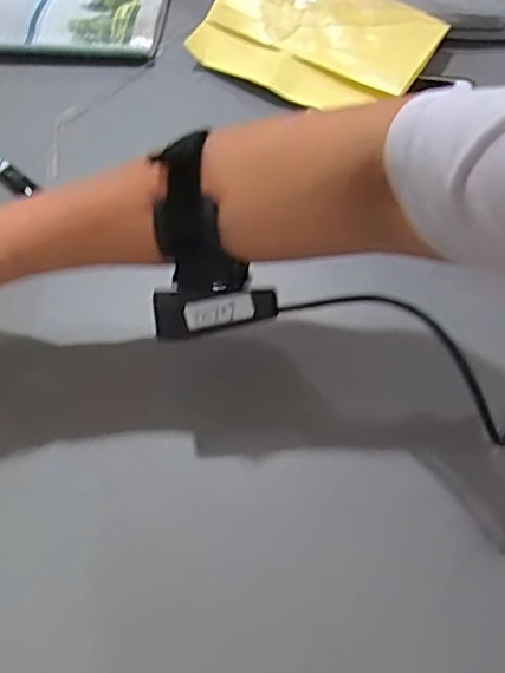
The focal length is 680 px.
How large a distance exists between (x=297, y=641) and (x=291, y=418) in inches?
5.13

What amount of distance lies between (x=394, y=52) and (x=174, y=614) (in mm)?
463

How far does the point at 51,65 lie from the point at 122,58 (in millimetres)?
63

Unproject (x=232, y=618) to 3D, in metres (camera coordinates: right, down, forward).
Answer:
(-0.011, 0.166, 0.423)

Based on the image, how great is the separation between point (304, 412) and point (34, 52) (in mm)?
416

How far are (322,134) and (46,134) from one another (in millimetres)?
318

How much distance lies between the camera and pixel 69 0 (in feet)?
2.08

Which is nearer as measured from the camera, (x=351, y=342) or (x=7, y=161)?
(x=351, y=342)

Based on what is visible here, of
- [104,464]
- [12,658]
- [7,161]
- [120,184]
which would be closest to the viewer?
[120,184]

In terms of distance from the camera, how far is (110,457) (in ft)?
1.45

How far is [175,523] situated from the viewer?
0.43 meters

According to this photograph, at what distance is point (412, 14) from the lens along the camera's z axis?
1.889ft

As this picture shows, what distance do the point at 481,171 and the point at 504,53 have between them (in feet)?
1.23

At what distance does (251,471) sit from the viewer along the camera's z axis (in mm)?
442

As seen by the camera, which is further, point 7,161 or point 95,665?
point 7,161

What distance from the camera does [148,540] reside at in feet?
1.41

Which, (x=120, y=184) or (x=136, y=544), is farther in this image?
(x=136, y=544)

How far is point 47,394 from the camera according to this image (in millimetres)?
463

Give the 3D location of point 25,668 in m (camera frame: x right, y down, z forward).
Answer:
(-0.122, 0.179, 0.396)

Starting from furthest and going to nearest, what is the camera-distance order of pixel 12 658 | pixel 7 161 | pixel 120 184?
pixel 7 161
pixel 12 658
pixel 120 184

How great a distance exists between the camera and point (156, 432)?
0.45 meters

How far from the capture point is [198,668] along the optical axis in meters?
0.41

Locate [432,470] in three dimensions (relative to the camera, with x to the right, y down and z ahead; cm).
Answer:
(11.2, 8.3, 42.8)
